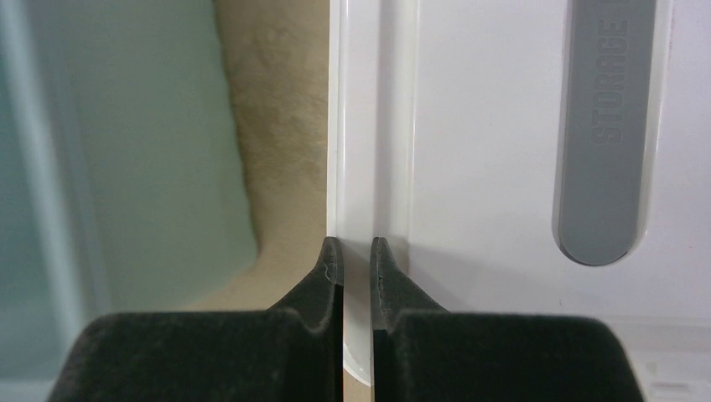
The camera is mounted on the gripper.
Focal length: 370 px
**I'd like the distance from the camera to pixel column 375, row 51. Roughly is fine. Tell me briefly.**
Around 5 inches.

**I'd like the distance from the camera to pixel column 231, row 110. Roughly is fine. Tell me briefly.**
Around 11 inches.

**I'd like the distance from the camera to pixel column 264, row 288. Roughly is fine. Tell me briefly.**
Around 11 inches.

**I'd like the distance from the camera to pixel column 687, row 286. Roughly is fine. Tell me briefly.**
Around 6 inches.

